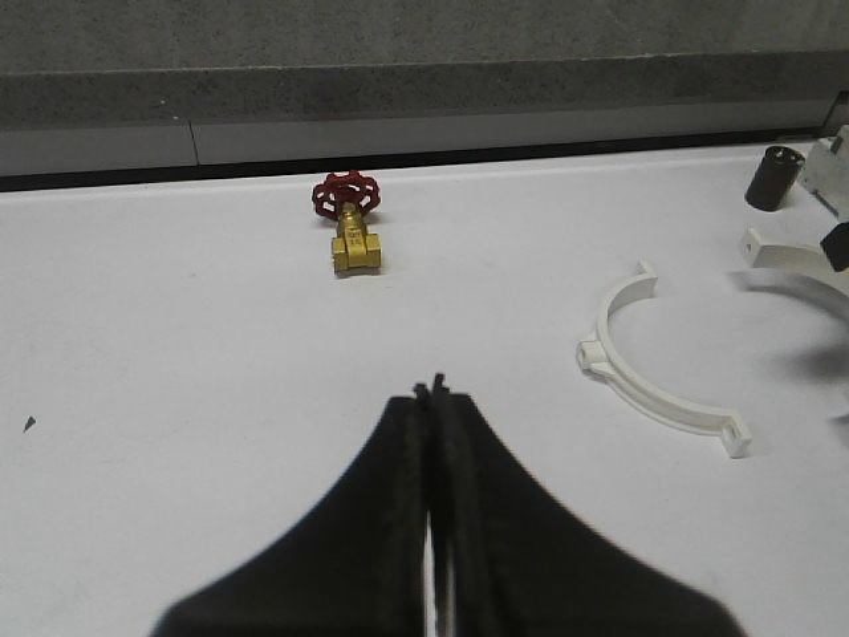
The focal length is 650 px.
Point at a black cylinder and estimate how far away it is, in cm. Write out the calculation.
Pixel: (779, 166)
Edge pixels: (759, 208), (788, 149)
Apparent size = sqrt((788 - 759)^2 + (208 - 149)^2) = 66 px
Physical size: about 5.1 cm
Depth = focal length * physical size / apparent size = 650 * 5.1 / 66 = 50.2 cm
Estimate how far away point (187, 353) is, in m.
0.412
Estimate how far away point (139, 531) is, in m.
0.328
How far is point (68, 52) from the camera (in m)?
0.481
